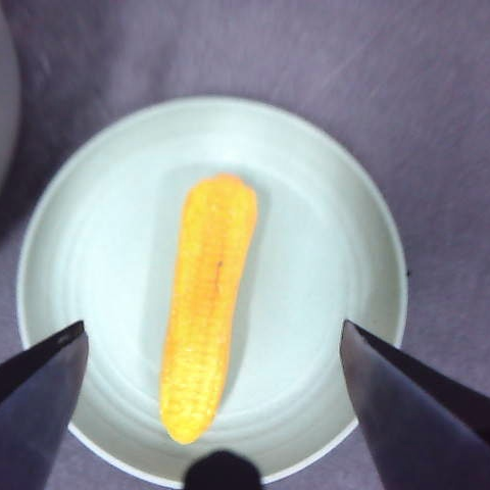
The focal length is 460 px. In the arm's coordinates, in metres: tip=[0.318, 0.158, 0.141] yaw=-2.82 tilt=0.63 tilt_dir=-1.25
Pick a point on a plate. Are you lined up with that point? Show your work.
Plate: at (330, 214)
Going straight down, the gripper lands at: (211, 345)
Gap right in the image ≈ 0.066 m
Gap up in the image ≈ 0.074 m
Image right, in the arm's axes = (cos(yaw), sin(yaw)) = (cos(-2.82), sin(-2.82)) = (-0.949, -0.316)
Image up, in the arm's axes = (-sin(yaw), cos(yaw)) = (0.316, -0.949)
Move = gap right · image right + gap up · image up = 0.066 · (-0.949, -0.316) + 0.074 · (0.316, -0.949) = (-0.039, -0.091) m
Target = tip + move = (0.318, 0.158) + (-0.039, -0.091) = (0.279, 0.067) m
Length of the move = √((-0.039)² + (-0.091)²) = 0.099 m
Lined up (within 0.02 m)? 0.099 ≥ 0.02, so no
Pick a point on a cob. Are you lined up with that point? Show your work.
Cob: at (208, 306)
Going straight down, the gripper lands at: (211, 345)
Gap right in the image ≈ -0.003 m
Gap up in the image ≈ 0.018 m
Image right, in the arm's axes = (cos(yaw), sin(yaw)) = (cos(-2.82), sin(-2.82)) = (-0.949, -0.316)
Image up, in the arm's axes = (-sin(yaw), cos(yaw)) = (0.316, -0.949)
Move = gap right · image right + gap up · image up = -0.003 · (-0.949, -0.316) + 0.018 · (0.316, -0.949) = (0.009, -0.016) m
Target = tip + move = (0.318, 0.158) + (0.009, -0.016) = (0.327, 0.142) m
Length of the move = √(0.009² + (-0.016)²) = 0.018 m
Lined up (within 0.02 m)? 0.018 < 0.02, so yes
